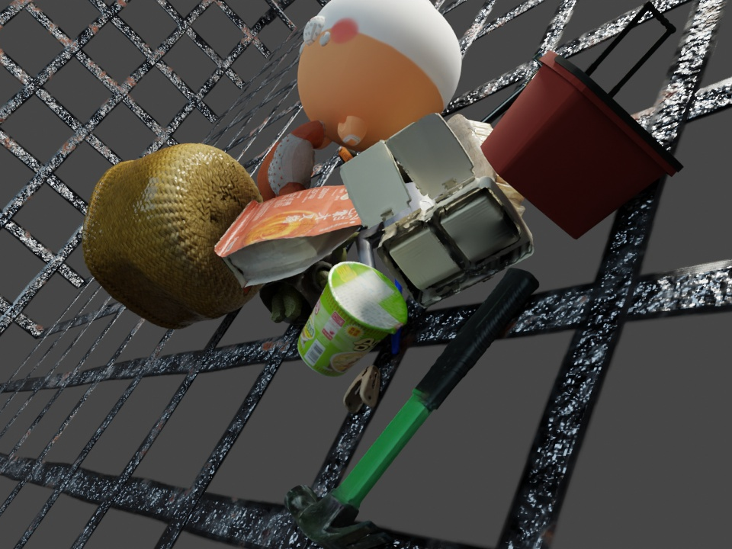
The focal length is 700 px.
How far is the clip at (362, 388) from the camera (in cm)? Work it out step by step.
Edge pixels: (378, 368), (348, 411)
Actual size ≈ 5.6 cm
Size in pixels = √((378 - 348)² + (411 - 368)²) = 52 px
Distance from the camera = focal length · actual size / size in pixels = 700 · 5.6 / 52 = 75.4 cm
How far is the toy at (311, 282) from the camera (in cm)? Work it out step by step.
Edge pixels: (259, 293), (357, 236)
Actual size ≈ 16.1 cm
Size in pixels = √((357 - 259)² + (293 - 236)²) = 113 px
Distance from the camera = focal length · actual size / size in pixels = 700 · 16.1 / 113 = 99.7 cm
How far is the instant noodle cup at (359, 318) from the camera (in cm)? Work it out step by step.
Edge pixels: (378, 270), (329, 376)
Actual size ≈ 13.2 cm
Size in pixels = √((378 - 329)² + (376 - 270)²) = 117 px
Distance from the camera = focal length · actual size / size in pixels = 700 · 13.2 / 117 = 79.0 cm
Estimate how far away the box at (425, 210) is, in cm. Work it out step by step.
Edge pixels: (404, 127), (483, 280)
Actual size ≈ 18.0 cm
Size in pixels = √((483 - 404)² + (280 - 127)²) = 172 px
Distance from the camera = focal length · actual size / size in pixels = 700 · 18.0 / 172 = 73.3 cm
